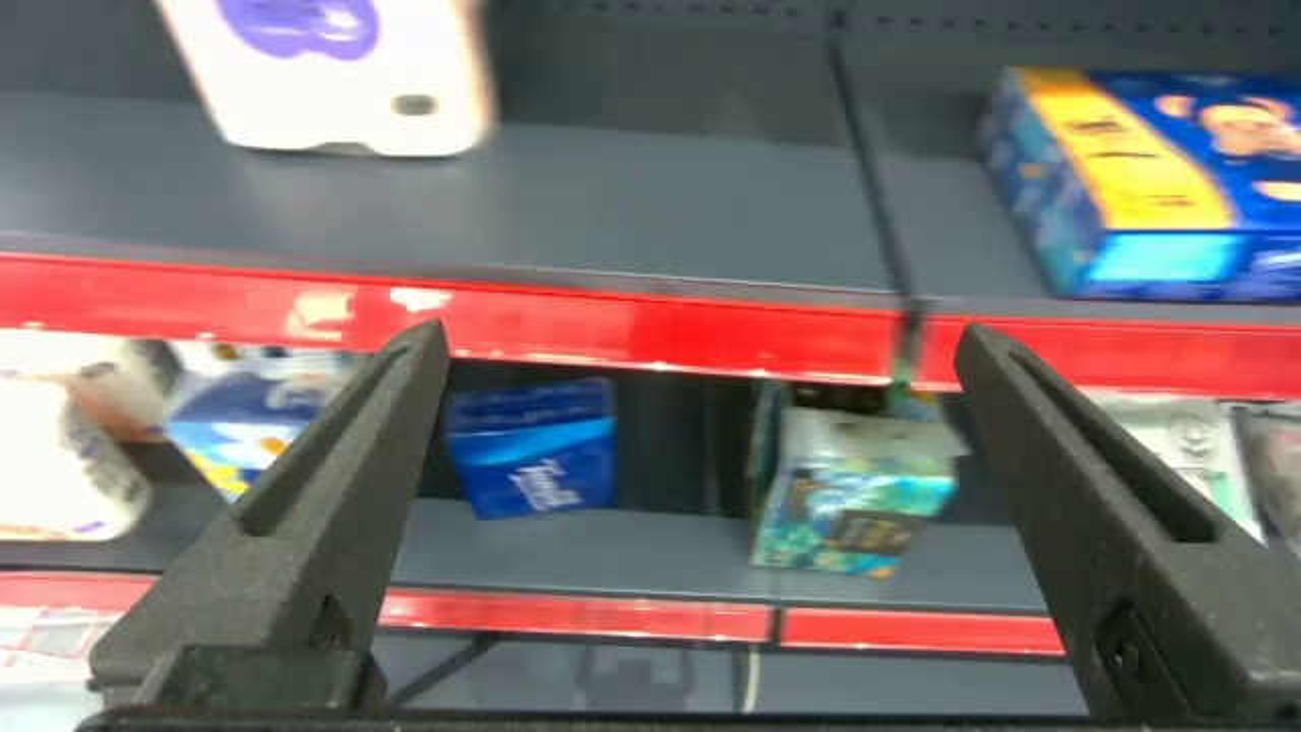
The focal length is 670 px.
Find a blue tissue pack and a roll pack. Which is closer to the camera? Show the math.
Blue tissue pack: pixel (533, 452), depth ≈ 62.3 cm
Roll pack: pixel (336, 70), depth ≈ 35.6 cm
Comparison: 35.6 < 62.3
Closer: roll pack
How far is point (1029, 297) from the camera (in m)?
0.341
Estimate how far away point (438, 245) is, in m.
0.349
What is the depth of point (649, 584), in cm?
66.6
